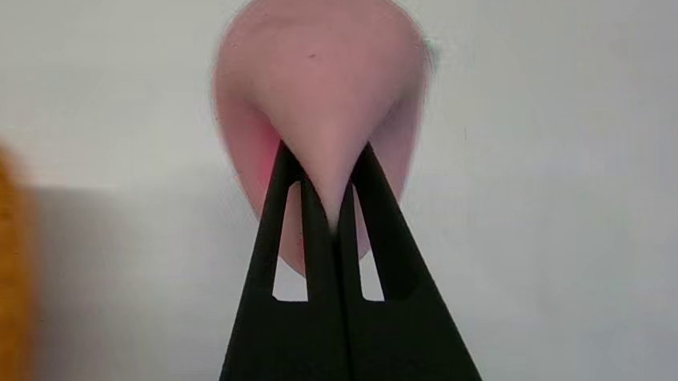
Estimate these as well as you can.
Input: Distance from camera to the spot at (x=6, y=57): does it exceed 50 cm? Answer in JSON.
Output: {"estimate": false}
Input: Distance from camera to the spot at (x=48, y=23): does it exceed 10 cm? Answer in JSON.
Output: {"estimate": true}
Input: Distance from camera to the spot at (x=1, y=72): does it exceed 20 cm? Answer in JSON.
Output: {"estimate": true}
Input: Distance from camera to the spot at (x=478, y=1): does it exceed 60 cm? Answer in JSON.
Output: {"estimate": false}
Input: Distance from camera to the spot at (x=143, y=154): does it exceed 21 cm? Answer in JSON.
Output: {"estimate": true}
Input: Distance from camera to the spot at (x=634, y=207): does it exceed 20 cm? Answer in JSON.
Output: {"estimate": true}
